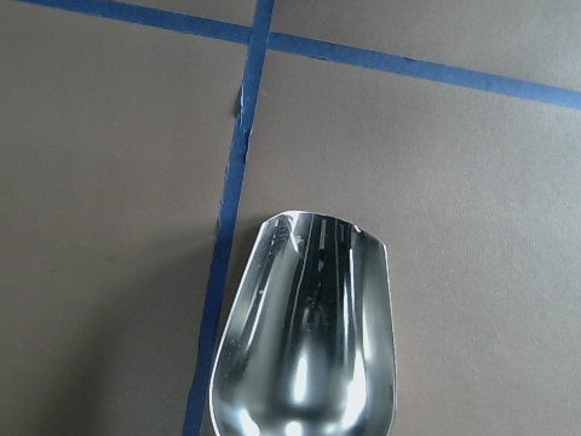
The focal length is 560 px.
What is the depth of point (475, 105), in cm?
32.9
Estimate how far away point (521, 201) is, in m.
0.33
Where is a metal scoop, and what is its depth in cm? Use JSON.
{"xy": [303, 390], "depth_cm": 30.5}
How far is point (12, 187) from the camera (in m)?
0.32
